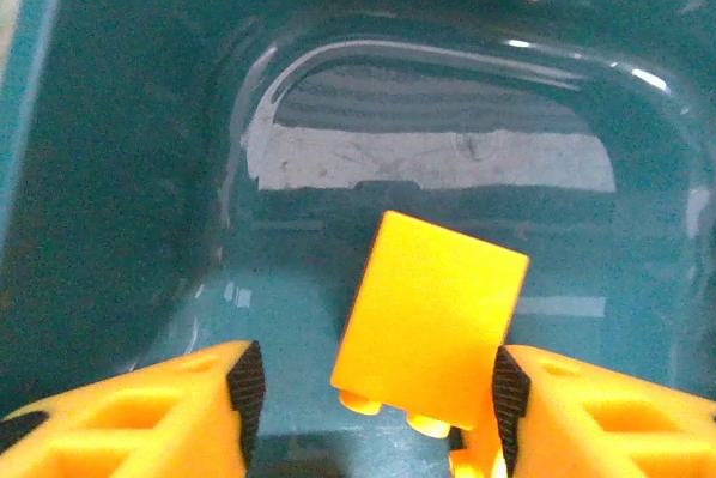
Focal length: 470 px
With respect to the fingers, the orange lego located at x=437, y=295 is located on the right.
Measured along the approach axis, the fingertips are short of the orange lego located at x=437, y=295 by 0.9 cm.
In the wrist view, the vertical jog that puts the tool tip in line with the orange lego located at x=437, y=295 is 1.1 cm up.
